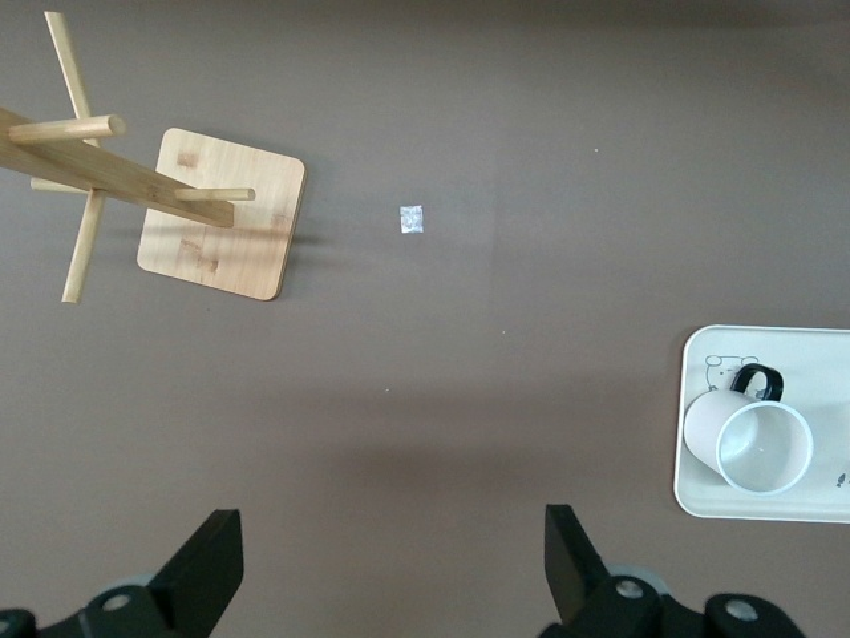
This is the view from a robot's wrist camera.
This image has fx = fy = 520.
* **Vertical direction from the tool axis to the small white scrap @ 412,213 in wrist view:** Up.
* **the small white scrap @ 412,213 forward separation from the fingertips along the gripper's axis:** 42.1 cm.
